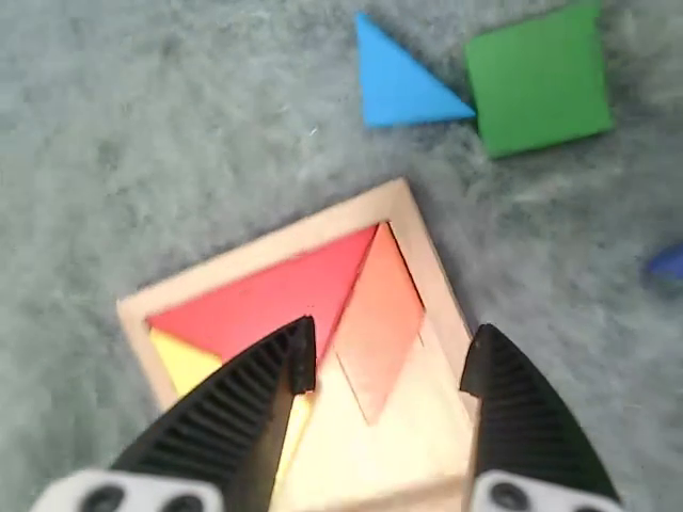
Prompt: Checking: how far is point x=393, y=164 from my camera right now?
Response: It's about 15.9 cm away.

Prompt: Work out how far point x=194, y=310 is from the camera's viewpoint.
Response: Close to 17.9 cm.

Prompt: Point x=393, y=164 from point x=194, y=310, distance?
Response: About 9.0 cm apart.

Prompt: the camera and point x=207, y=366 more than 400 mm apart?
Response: No

